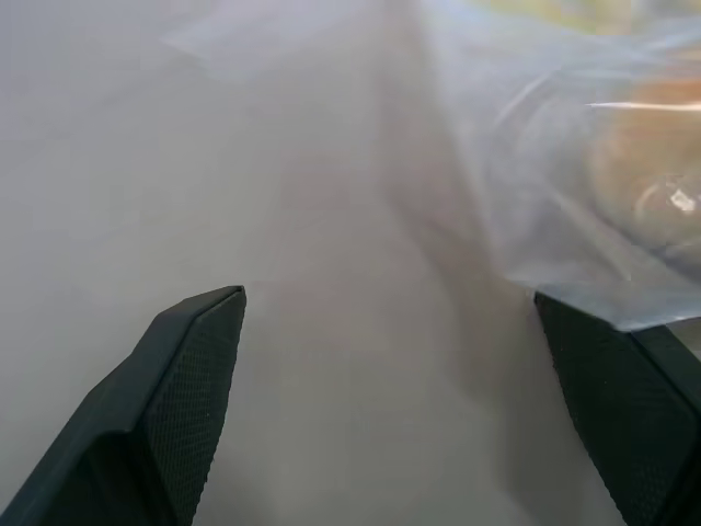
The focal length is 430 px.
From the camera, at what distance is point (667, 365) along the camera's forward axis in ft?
0.209

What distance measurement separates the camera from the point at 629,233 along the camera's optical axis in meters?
0.090

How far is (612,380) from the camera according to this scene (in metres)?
0.072

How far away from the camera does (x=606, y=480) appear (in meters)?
0.073

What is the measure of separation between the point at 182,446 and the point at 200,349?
1.6 cm

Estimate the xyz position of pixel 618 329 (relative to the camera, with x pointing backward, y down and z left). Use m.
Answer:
(-0.072, 0.010, -0.044)

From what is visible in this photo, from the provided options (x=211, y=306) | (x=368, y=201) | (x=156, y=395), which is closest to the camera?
(x=156, y=395)

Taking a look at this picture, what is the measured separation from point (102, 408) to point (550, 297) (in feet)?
0.263

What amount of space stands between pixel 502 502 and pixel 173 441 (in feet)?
0.200

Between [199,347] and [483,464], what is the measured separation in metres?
0.059

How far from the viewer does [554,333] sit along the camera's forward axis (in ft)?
0.286

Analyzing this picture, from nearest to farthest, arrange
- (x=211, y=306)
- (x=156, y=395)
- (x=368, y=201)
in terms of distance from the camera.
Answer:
(x=156, y=395) → (x=211, y=306) → (x=368, y=201)

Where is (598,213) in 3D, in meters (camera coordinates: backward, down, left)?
(-0.093, -0.012, -0.053)

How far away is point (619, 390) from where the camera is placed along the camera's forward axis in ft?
0.232

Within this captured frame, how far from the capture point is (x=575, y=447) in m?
0.086

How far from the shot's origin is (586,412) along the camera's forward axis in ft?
0.255

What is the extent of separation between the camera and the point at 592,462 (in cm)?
8.4

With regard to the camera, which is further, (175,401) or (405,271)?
(405,271)

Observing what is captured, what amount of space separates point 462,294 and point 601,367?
0.121 ft

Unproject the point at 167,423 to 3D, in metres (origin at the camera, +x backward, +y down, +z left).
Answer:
(-0.062, 0.022, 0.027)

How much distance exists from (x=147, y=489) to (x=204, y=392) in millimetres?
17

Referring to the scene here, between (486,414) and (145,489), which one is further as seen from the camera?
(486,414)
